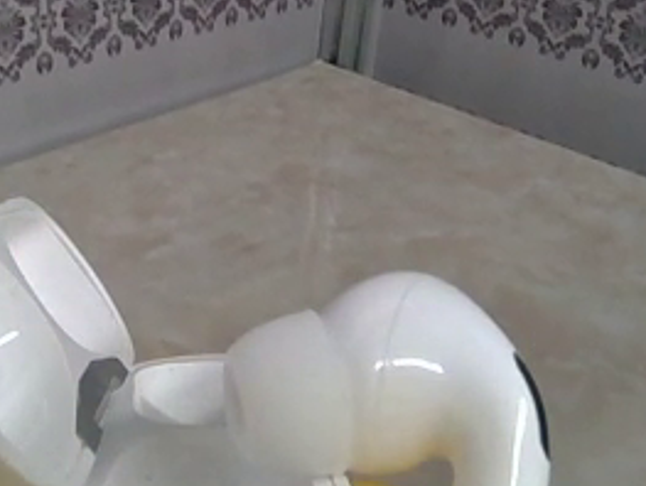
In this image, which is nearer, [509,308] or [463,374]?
[463,374]

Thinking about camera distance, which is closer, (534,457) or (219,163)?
(534,457)

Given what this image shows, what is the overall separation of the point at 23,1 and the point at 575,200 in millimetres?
362

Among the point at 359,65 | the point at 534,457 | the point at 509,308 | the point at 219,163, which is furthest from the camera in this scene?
the point at 359,65

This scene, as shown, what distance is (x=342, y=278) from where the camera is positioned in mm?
502

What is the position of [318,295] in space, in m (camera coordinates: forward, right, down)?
(0.484, -0.004, 0.026)

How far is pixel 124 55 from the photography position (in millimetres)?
657

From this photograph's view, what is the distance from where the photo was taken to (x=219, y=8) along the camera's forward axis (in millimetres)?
718

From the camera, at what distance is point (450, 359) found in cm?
7.0

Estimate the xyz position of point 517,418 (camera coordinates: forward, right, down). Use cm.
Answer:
(7.0, 1.3, 1.2)

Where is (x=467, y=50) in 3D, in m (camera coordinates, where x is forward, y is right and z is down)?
(0.786, 0.115, -0.155)

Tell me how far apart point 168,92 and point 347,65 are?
0.196 meters

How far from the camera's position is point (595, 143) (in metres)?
0.746

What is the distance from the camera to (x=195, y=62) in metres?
0.718

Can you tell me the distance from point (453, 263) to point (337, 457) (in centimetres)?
46.8

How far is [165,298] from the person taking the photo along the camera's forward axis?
46.4 centimetres

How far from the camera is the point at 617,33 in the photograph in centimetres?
70.8

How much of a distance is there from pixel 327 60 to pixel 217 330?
446 millimetres

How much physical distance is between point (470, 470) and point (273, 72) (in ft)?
2.460

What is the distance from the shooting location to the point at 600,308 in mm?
507

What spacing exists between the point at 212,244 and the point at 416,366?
17.74 inches

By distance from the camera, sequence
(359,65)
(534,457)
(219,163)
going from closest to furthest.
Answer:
(534,457), (219,163), (359,65)

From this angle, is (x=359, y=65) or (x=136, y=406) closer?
(x=136, y=406)
